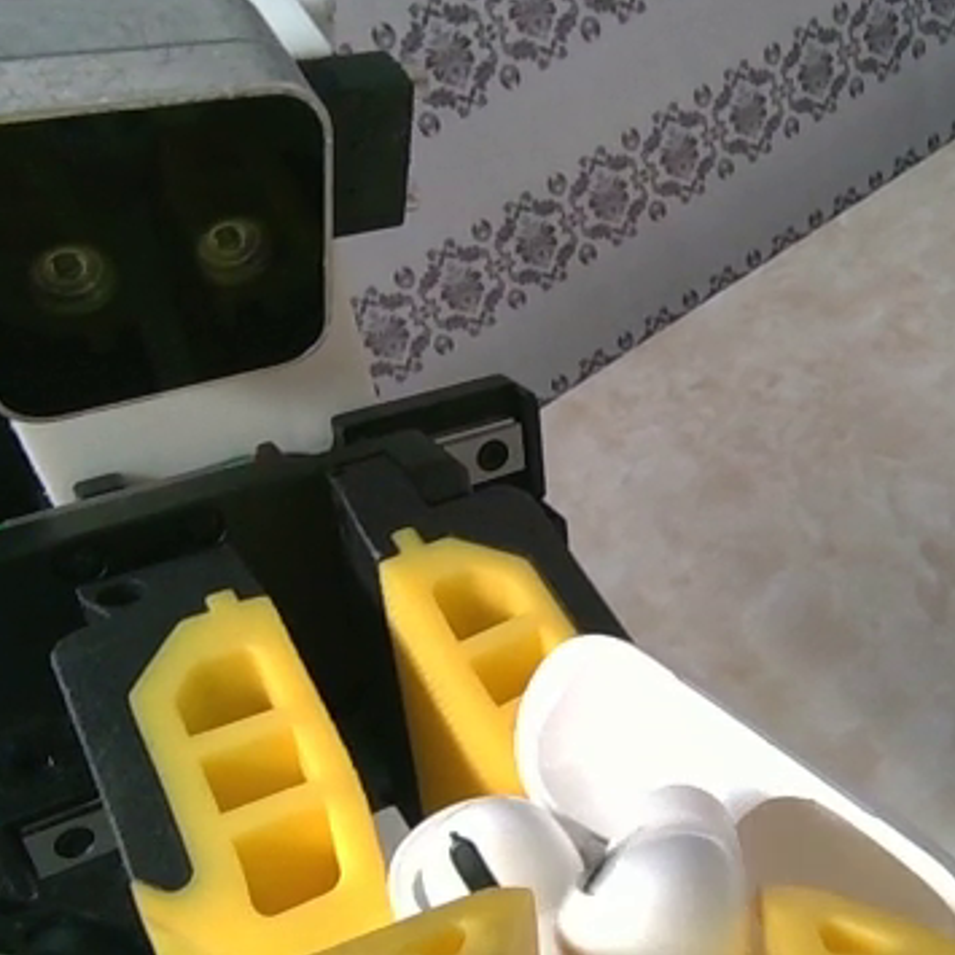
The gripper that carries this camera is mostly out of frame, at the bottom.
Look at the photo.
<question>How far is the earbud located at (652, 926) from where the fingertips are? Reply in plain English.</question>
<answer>The gap from the gripper tips to the earbud located at (652, 926) is around 1.4 cm.</answer>
